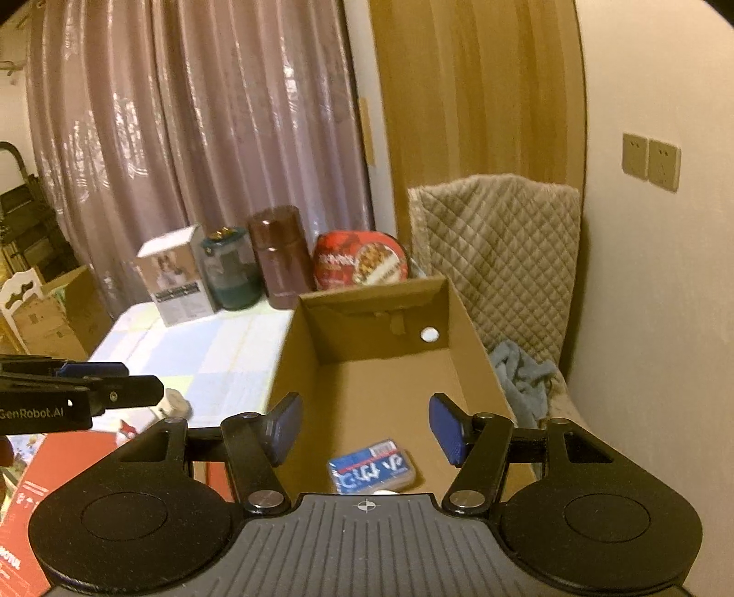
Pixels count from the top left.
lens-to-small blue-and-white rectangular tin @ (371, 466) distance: 345 millimeters.
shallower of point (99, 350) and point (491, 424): Point (491, 424).
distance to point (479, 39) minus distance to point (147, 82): -570 millimeters.
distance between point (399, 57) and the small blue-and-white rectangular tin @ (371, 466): 711 millimeters.
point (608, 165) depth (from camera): 585 millimeters.
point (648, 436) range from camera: 555 millimeters.
